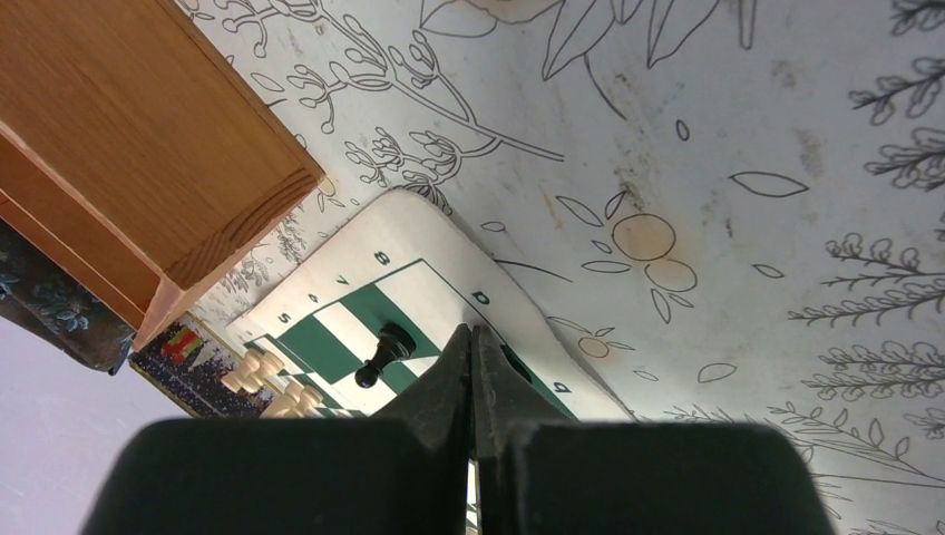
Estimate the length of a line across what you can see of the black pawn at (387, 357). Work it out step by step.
Actual span ~ 2.4 cm
Opposite edges: (371, 386), (403, 329)
Apparent span = sqrt((403 - 371)**2 + (386 - 329)**2) = 65 px
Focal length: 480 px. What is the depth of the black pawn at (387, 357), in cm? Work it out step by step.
Distance = focal length * actual span / apparent span = 480 * 2.4 / 65 = 17.7 cm
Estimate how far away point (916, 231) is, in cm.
6.5
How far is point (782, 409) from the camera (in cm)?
10.3
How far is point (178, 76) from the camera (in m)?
0.118
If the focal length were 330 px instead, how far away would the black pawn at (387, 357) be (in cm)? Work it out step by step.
Distance = focal length * actual span / apparent span = 330 * 2.4 / 65 = 12.2 cm
